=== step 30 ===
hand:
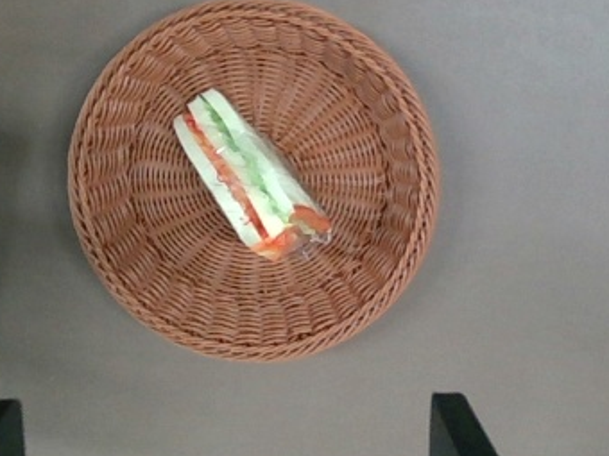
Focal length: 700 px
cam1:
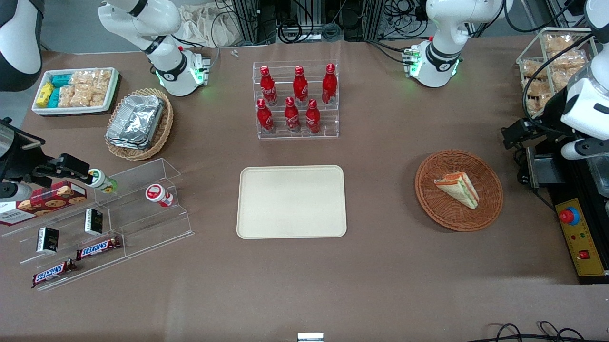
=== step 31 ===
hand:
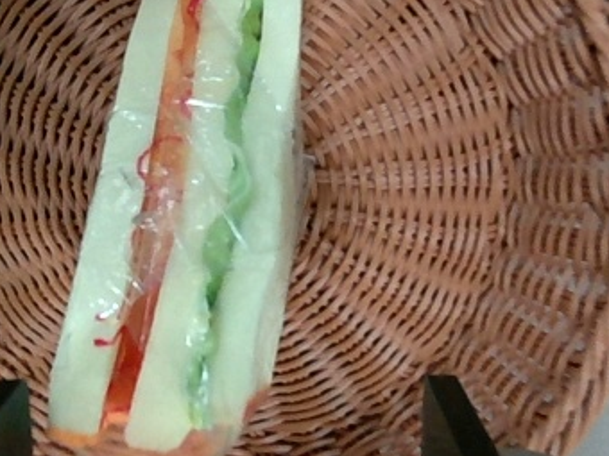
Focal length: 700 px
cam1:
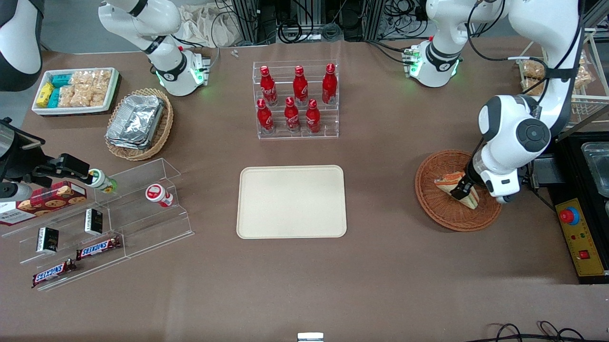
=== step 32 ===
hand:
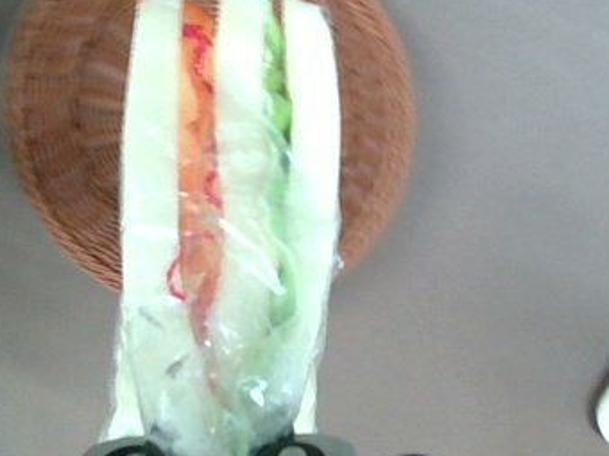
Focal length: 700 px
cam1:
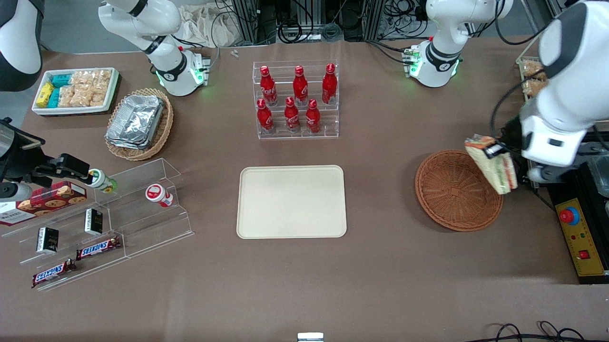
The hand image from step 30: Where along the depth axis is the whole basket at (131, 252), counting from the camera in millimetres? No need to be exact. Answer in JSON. {"estimate_mm": 593}
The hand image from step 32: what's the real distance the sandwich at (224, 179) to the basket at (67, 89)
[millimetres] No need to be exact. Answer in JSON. {"estimate_mm": 425}
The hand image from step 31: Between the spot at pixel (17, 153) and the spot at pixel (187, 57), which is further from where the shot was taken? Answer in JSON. {"estimate": "spot at pixel (17, 153)"}
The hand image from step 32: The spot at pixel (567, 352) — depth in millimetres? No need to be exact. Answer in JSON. {"estimate_mm": 583}
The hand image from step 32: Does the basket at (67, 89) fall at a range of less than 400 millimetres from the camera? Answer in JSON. {"estimate": false}
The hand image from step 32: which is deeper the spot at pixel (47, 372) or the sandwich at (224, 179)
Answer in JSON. {"estimate": "spot at pixel (47, 372)"}
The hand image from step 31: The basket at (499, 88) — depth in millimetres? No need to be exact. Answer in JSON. {"estimate_mm": 243}
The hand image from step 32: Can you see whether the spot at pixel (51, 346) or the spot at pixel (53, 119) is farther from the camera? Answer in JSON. {"estimate": "spot at pixel (51, 346)"}
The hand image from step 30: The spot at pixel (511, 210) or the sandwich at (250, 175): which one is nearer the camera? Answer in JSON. {"estimate": "sandwich at (250, 175)"}
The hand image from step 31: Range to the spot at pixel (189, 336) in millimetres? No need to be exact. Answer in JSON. {"estimate_mm": 155}
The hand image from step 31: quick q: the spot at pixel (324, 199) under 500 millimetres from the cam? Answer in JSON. {"estimate": true}
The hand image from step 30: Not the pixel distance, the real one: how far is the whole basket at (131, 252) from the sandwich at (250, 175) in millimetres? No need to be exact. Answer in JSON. {"estimate_mm": 155}
